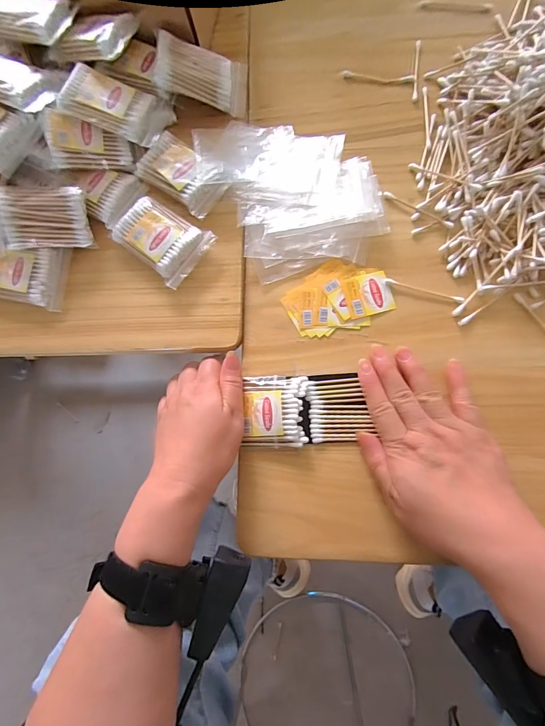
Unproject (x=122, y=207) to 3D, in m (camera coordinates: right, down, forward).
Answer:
(-0.150, -0.156, 0.363)

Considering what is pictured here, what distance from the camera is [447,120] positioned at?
35.2 cm

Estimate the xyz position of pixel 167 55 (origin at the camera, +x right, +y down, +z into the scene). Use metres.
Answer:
(-0.101, -0.298, 0.351)

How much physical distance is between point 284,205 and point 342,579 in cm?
77.0

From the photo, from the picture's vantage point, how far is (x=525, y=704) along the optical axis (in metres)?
0.24

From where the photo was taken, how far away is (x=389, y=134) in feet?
1.21

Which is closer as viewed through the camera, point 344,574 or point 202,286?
point 202,286

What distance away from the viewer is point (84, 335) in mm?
355

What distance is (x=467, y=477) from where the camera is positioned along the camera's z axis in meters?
0.26

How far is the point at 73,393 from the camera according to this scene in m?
0.92

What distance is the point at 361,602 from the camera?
30.56 inches

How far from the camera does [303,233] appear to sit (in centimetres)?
34.8

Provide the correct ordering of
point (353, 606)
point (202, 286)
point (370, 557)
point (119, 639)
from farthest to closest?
point (353, 606) → point (202, 286) → point (370, 557) → point (119, 639)

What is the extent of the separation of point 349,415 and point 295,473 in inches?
2.72

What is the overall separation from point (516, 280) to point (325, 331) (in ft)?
0.58

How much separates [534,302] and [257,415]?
26.6cm

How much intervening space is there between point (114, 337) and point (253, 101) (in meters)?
0.29

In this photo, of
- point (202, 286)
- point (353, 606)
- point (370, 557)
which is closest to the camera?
point (370, 557)

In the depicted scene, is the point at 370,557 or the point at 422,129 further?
the point at 422,129

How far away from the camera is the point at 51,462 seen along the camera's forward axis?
36.89 inches

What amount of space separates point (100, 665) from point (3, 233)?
14.37 inches

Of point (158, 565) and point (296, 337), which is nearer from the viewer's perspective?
point (158, 565)

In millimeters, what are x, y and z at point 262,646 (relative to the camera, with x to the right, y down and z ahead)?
(-20, 597, 762)
